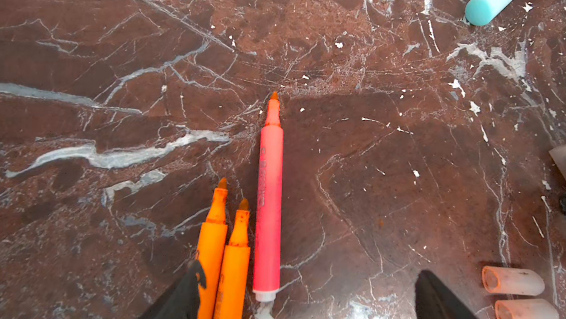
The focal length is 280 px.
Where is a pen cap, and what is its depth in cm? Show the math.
Pixel: (504, 281)
Endpoints: (482, 279), (543, 283)
Span in pixels = √((543 − 482)² + (283 − 279)²) = 61 px
Real span ≈ 4.0 cm
Distance from the camera = focal length × real span ÷ span in pixels = 280 × 4.0 ÷ 61 = 18.4 cm
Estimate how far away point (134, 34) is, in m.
0.20
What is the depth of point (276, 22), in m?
0.23
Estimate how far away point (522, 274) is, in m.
0.19
